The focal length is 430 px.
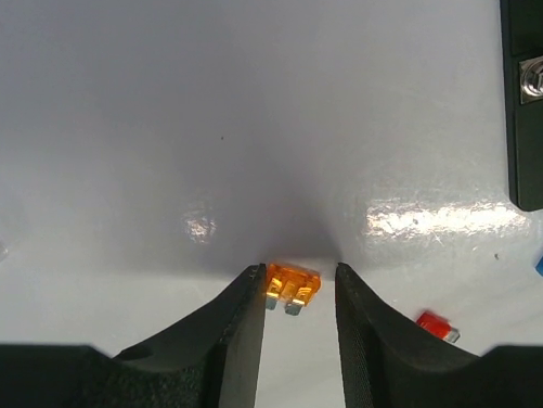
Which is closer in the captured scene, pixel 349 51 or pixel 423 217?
pixel 349 51

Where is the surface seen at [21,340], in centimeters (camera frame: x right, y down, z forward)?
(-9.8, 5.3, 17.0)

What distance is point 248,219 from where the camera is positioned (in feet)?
0.465

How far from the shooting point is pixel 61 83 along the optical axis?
0.411ft

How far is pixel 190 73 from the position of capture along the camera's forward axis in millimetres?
122

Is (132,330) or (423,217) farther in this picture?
(132,330)

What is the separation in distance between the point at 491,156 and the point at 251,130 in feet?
0.245

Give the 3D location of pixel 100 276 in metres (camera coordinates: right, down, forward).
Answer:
(-0.061, 0.026, 0.154)

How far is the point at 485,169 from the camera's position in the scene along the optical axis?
13.0 centimetres

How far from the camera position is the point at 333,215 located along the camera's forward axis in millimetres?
140

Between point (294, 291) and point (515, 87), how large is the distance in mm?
94

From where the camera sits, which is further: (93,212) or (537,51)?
(93,212)

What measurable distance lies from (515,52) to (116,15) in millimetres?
108

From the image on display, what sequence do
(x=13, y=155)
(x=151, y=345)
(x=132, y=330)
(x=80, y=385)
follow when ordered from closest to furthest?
1. (x=80, y=385)
2. (x=151, y=345)
3. (x=13, y=155)
4. (x=132, y=330)

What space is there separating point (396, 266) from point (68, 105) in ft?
0.382

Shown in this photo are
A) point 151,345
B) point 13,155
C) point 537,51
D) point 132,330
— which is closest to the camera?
point 151,345

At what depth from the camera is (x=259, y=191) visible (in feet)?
0.450

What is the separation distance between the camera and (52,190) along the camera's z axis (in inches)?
5.51

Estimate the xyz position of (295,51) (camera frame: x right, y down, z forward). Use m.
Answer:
(0.007, -0.042, 0.118)

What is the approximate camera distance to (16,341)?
0.557 feet

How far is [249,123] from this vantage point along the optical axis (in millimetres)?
128

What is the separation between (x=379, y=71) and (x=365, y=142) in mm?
21

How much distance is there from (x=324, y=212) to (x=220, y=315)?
0.057 meters
